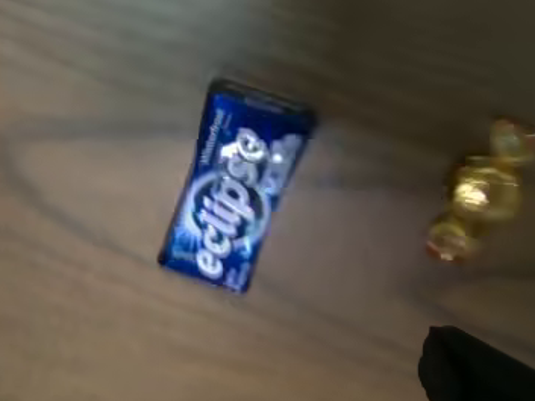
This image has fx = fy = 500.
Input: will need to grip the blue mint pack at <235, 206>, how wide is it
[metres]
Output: About 0.037 m
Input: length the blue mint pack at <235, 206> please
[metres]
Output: About 0.082 m
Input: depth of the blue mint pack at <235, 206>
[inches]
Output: About 7.7 in
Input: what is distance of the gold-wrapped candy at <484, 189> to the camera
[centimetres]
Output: About 17.4 cm
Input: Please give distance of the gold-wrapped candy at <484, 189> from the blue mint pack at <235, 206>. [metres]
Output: About 0.089 m
